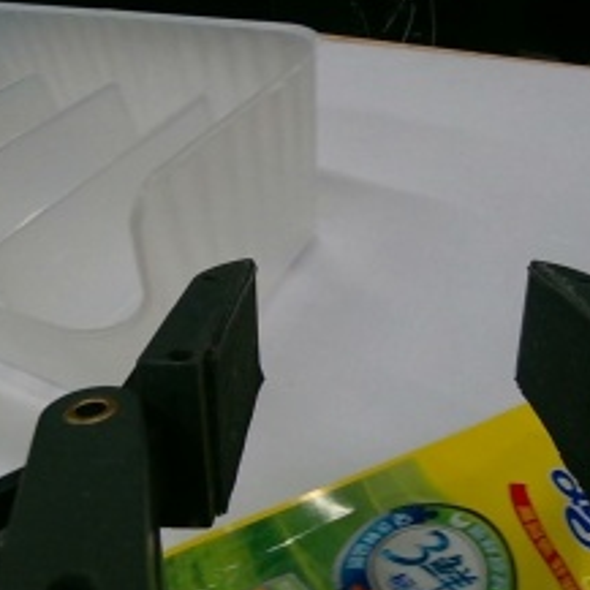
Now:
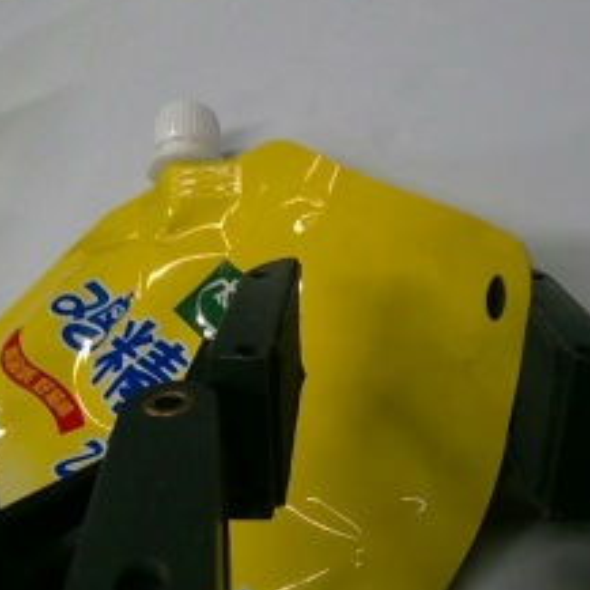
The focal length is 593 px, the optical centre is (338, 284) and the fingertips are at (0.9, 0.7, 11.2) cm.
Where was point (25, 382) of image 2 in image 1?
[546, 555]
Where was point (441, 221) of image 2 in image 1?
out of view
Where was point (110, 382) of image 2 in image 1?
out of view
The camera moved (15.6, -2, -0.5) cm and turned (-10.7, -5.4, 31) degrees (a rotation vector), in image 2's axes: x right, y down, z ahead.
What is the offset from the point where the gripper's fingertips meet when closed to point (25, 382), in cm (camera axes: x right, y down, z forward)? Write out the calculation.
In image 1: (546, 555)
Lens distortion: small
Without the rotation = (546, 555) rotated by (10.7, 5.4, -31) degrees = (680, 288)
Shift in x = 680 − 25 = 655 px
Pixels from centre = 680 − 338 = 342 px
Depth = (focal length × move right − pixels from centre × move ahead) / shift = (593 × 15.6 − 342 × (-0.5)) / 655 = (9250.8 − (-171)) / 655 = 9421.8 / 655 = 14.4 cm
Right of the camera = (x − centre x) × depth / focal length = (25 − 338) × 14.4 / 593 = -7.6 cm
Down from the camera = (y − centre y) × depth / focal length = (382 − 284) × 14.4 / 593 = 2.4 cm
Offset = (right, down, depth) − fingertips = (-7.6, 2.4, 14.4) − (0.9, 0.7, 11.2) = (-8.5, 1.7, 3.2) cm
Between the fingers? no
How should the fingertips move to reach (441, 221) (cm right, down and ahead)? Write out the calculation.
In image 1: out of view, so can't triangulate
Depth by eye ≈ 11.2 cm
Right of the camera = (x − centre x) × depth / focal length = (441 − 338) × 11.2 / 593 = 1.9 cm
Down from the camera = (y − centre y) × depth / focal length = (221 − 284) × 11.2 / 593 = -1.2 cm
Offset = (right, down, depth) − fingertips = (1.9, -1.2, 11.2) − (0.9, 0.7, 11.2) = (1.0, -1.9, 0.0) cm
Between the fingers? maybe
